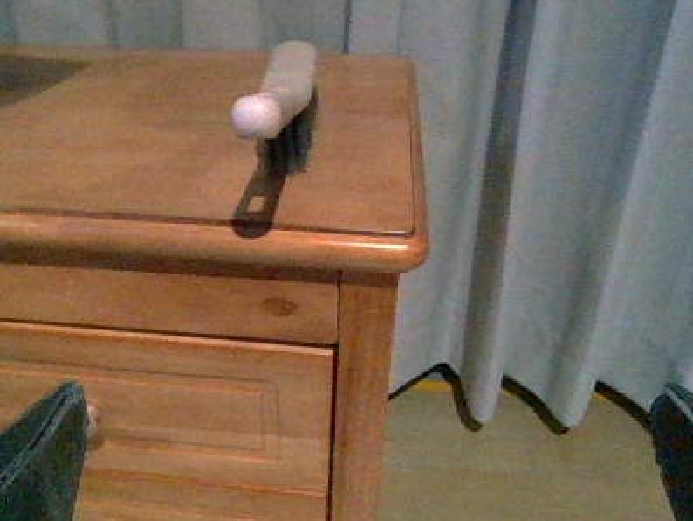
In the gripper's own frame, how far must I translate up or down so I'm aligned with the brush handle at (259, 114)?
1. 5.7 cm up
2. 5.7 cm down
2.

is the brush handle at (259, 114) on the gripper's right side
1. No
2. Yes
1.

